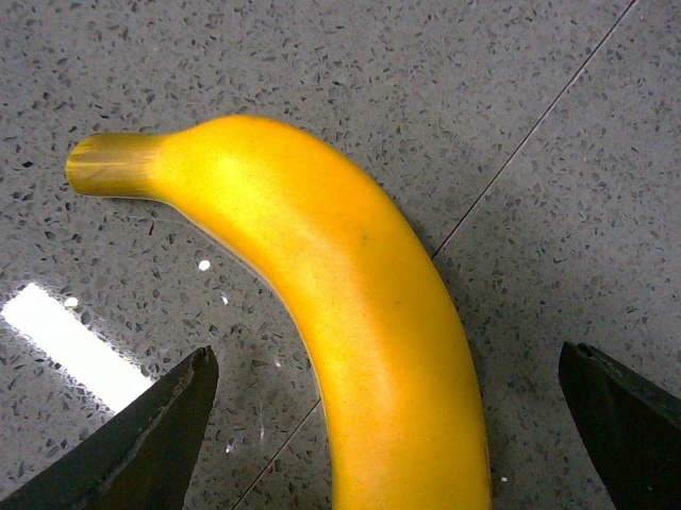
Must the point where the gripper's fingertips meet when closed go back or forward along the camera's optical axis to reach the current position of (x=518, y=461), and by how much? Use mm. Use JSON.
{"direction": "forward", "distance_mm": 22}

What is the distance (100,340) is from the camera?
0.12 metres

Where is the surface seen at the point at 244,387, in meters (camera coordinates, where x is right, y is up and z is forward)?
(-0.027, -0.036, 0.119)

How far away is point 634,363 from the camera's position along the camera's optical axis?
131 mm

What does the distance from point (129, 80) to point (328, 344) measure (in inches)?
4.25

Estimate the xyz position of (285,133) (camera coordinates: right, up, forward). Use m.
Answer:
(-0.014, 0.031, 0.103)

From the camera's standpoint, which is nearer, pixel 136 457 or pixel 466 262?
pixel 136 457

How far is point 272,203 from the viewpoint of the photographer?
3.78 inches

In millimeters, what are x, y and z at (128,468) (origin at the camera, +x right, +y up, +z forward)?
(-33, -32, 65)

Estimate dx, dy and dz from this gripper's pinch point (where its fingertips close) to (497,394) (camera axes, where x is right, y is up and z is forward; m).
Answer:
(0.039, -0.018, 0.025)

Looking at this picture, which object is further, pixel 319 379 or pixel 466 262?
pixel 466 262

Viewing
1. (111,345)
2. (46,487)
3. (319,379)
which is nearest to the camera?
(46,487)

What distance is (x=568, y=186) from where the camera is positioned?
0.463 ft

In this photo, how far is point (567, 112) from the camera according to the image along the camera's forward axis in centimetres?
14.7

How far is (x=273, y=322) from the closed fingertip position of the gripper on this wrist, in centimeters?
3.6

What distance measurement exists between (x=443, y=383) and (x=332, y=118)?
9.0cm

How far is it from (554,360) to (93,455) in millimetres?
122

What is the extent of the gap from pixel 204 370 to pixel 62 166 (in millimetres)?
83

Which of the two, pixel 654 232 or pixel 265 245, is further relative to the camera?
pixel 654 232

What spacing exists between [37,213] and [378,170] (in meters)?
0.10

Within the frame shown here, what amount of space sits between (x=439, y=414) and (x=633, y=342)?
86 mm

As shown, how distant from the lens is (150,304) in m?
0.12

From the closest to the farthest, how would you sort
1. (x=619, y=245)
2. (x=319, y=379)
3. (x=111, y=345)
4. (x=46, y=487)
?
(x=46, y=487)
(x=319, y=379)
(x=111, y=345)
(x=619, y=245)

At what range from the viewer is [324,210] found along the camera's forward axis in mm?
94

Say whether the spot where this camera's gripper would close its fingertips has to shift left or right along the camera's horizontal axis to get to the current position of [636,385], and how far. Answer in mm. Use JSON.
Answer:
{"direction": "right", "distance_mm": 49}

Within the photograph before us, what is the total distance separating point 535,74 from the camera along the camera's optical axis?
148 mm

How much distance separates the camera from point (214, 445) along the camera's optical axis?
0.12 meters
